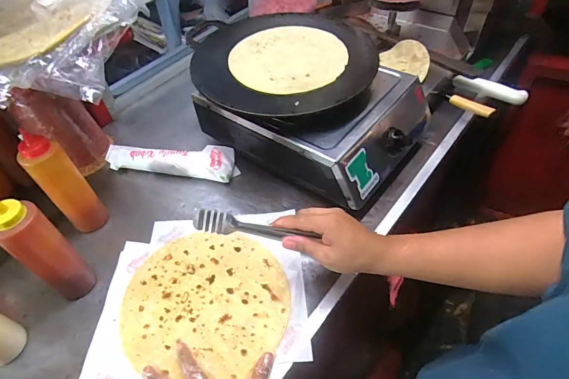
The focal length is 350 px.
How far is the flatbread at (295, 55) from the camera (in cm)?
65.8
